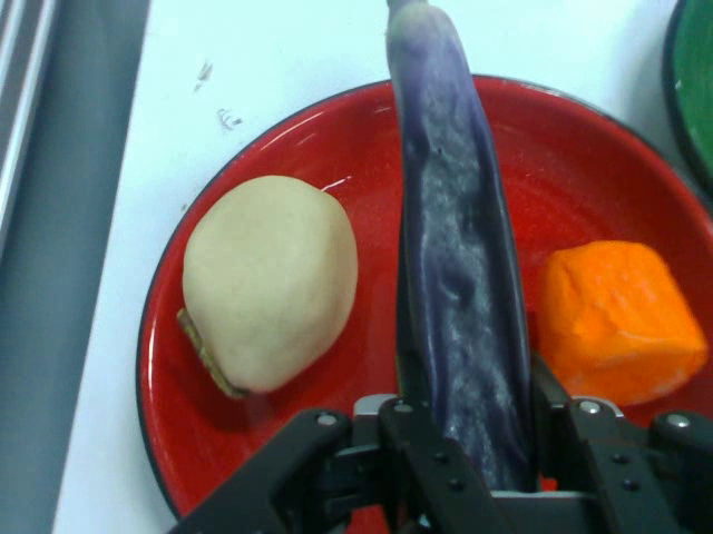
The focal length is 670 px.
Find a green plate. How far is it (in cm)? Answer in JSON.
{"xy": [689, 38], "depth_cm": 30.5}
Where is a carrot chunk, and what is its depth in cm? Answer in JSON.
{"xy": [622, 339], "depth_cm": 22.7}
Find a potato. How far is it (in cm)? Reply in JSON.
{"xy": [271, 269], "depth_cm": 25.6}
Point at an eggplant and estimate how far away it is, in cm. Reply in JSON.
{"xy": [459, 277], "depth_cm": 17.3}
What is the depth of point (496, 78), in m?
0.305
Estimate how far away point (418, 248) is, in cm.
17.6
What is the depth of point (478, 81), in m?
0.304
